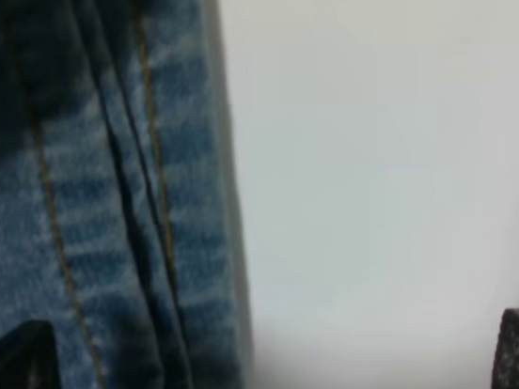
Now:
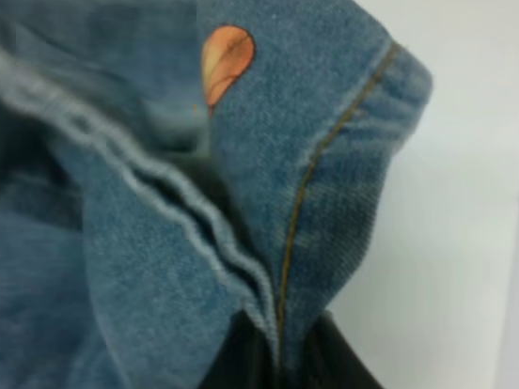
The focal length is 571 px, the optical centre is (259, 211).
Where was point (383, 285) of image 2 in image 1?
out of view
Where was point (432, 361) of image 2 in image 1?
out of view
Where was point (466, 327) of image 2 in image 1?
out of view
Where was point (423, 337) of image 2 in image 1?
out of view
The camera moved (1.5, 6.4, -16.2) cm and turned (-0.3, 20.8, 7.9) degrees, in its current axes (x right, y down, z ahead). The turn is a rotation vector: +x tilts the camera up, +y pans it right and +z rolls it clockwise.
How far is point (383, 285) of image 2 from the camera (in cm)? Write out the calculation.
Same point in image 1: out of view, so can't triangulate
Depth by eye ≈ 38.9 cm
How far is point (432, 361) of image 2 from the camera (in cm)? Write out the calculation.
Same point in image 1: out of view, so can't triangulate
Depth by eye ≈ 41.3 cm
